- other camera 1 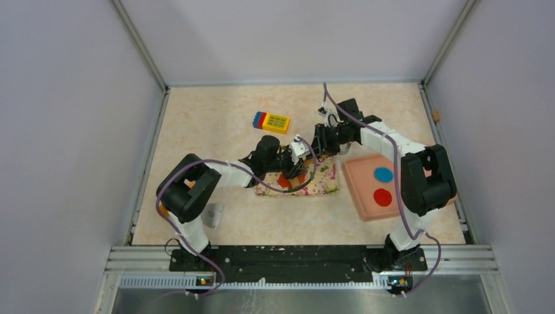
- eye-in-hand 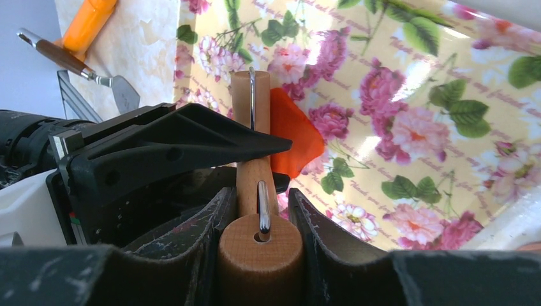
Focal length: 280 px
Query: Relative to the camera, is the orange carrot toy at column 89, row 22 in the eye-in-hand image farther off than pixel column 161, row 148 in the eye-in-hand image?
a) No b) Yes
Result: b
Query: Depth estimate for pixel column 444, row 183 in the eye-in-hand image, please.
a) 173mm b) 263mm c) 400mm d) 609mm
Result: a
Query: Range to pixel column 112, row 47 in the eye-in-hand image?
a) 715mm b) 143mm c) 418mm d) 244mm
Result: c
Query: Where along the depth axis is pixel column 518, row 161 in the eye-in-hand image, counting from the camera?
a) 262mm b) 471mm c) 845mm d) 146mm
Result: d
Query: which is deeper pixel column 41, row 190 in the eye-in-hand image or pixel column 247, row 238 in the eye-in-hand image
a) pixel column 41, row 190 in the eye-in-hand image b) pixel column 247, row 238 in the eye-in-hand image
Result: a
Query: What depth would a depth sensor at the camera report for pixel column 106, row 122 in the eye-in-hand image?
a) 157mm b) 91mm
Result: a
